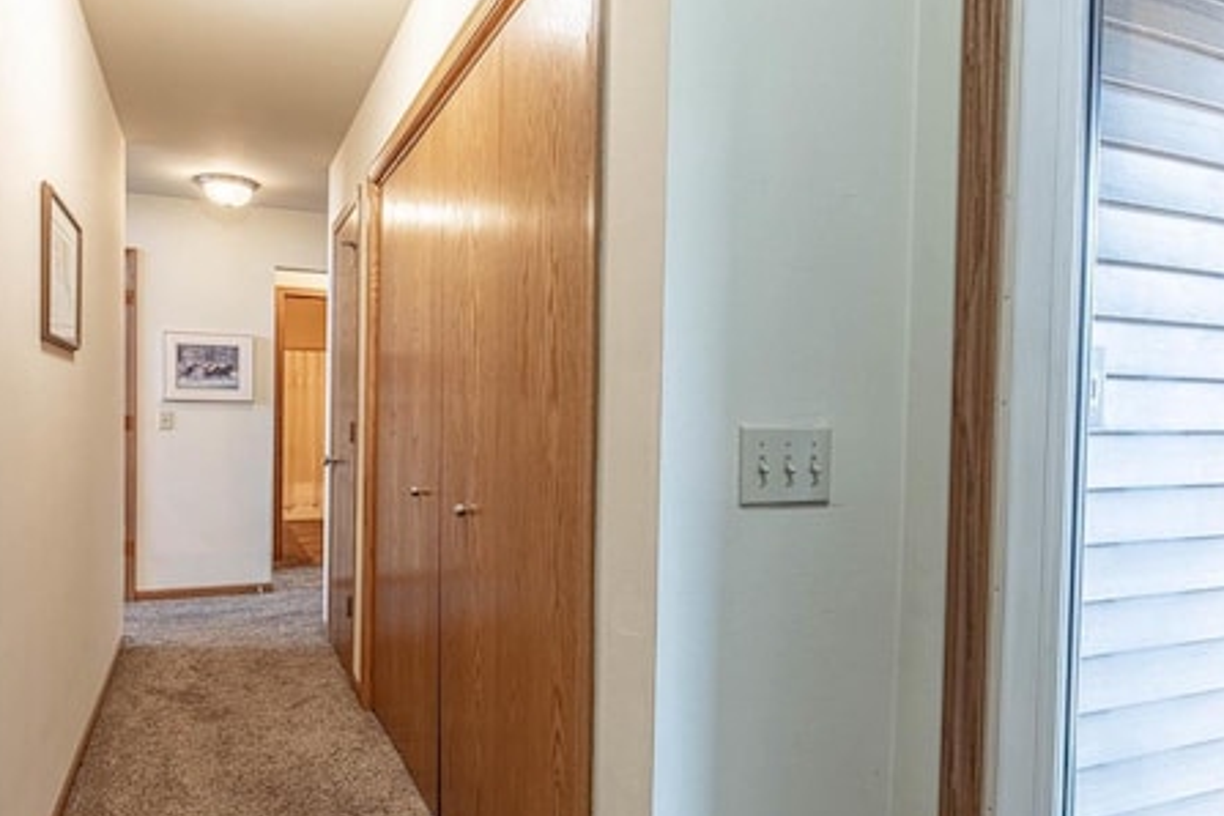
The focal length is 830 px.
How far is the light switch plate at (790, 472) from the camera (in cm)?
115.2
